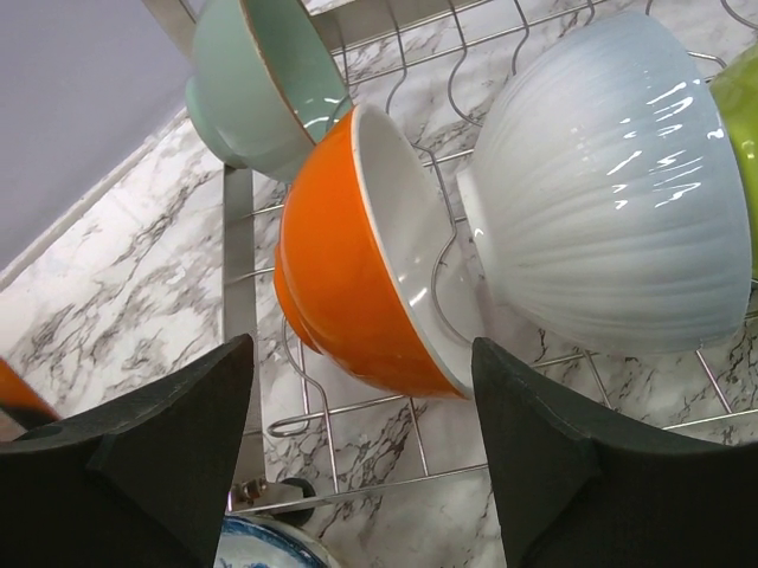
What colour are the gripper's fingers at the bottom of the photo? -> Black
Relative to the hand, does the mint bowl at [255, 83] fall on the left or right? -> left
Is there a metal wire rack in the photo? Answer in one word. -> Yes
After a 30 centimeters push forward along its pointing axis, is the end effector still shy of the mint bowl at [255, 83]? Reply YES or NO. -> NO.
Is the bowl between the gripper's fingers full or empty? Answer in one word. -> Empty
